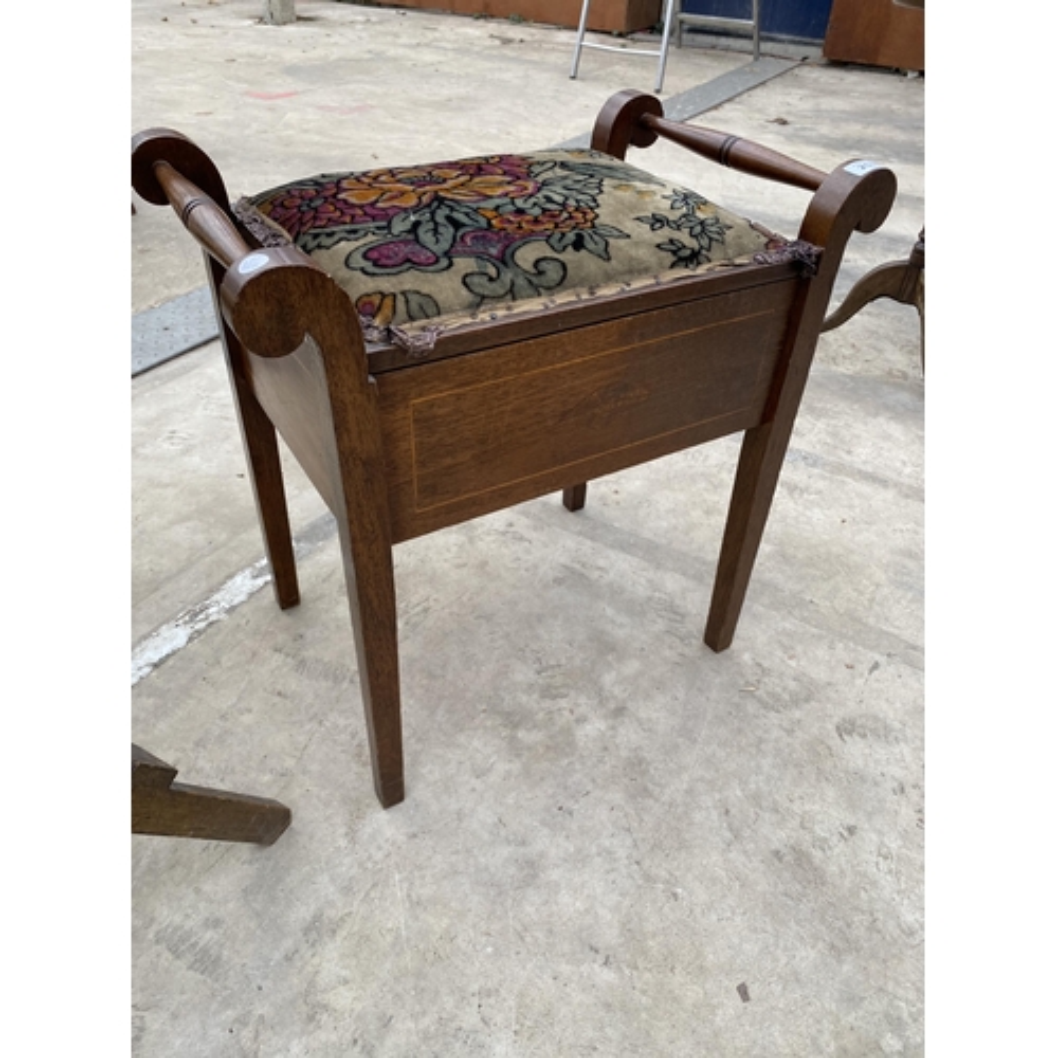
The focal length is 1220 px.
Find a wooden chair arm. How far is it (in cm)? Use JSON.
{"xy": [703, 142], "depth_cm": 123.2}
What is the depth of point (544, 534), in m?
1.58
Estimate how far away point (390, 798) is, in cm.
118.9
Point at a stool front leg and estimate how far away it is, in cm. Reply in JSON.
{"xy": [375, 650], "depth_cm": 107.9}
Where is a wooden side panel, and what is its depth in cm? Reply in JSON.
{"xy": [574, 405], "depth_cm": 104.3}
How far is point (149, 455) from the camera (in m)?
1.67
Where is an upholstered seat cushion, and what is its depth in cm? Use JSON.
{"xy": [500, 235], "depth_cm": 100.3}
